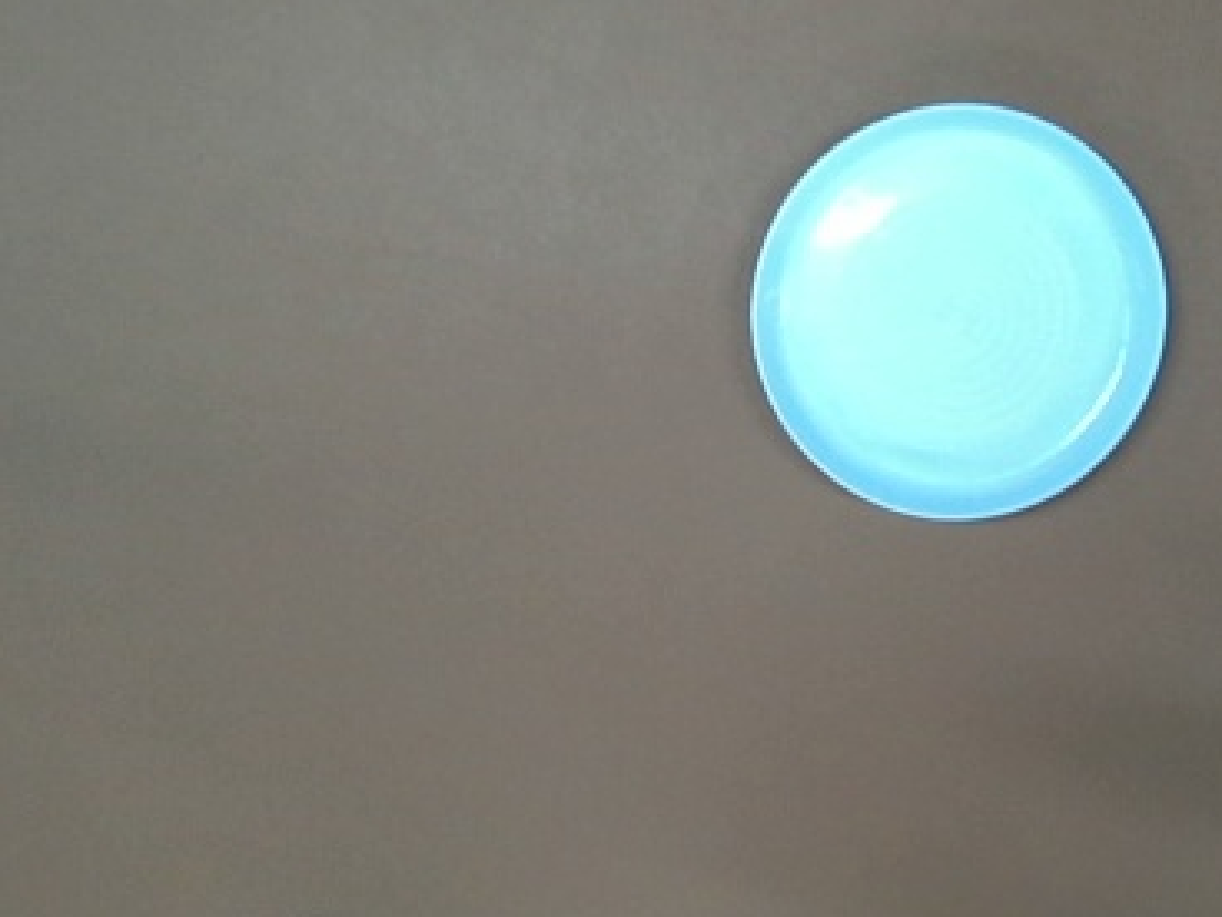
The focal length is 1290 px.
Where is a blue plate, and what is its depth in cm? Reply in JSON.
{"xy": [958, 313], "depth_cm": 59.1}
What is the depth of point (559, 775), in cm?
66.0
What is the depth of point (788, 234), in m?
0.59
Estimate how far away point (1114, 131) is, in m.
0.57
